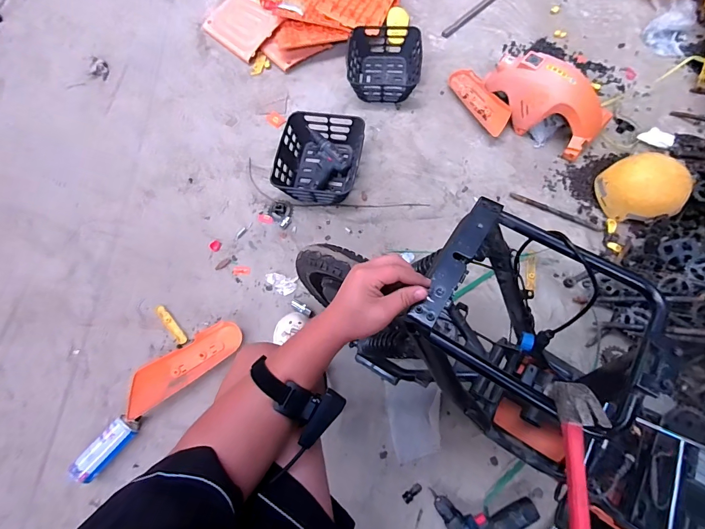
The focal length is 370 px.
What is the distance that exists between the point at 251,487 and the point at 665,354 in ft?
1.608

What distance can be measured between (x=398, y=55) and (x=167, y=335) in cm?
146.5

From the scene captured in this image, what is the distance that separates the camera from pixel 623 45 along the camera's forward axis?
1657 mm

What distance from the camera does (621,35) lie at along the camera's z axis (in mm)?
1678

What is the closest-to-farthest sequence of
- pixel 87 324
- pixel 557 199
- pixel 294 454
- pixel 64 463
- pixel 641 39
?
pixel 294 454, pixel 64 463, pixel 87 324, pixel 557 199, pixel 641 39

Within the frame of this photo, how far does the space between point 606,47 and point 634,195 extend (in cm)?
91.6

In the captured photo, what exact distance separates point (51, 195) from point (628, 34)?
249.6 centimetres

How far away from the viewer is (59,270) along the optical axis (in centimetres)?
119.1

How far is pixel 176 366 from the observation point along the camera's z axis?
3.461ft

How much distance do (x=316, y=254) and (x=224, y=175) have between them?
779 mm

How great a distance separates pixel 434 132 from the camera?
1442 mm

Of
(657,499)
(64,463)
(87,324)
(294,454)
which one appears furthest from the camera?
(87,324)

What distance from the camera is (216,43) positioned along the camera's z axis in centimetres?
167.9

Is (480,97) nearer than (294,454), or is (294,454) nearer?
(294,454)

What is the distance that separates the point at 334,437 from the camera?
1.008 m

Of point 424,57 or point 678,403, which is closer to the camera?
point 678,403

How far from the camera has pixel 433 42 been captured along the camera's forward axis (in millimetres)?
1668

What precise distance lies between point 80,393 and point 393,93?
1478 mm

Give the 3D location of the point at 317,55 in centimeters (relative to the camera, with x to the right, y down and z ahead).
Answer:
(-15.5, -92.1, 163.3)

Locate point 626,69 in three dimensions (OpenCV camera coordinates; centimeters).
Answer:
(117.5, -83.6, 159.1)

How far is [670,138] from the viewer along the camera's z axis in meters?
1.390

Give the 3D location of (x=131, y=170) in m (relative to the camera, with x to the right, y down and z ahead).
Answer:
(-0.833, -0.354, 1.394)
